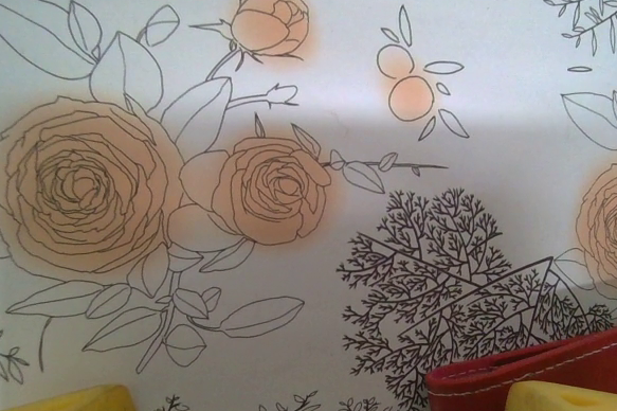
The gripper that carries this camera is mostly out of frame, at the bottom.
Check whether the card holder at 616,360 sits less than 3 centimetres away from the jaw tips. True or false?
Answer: false
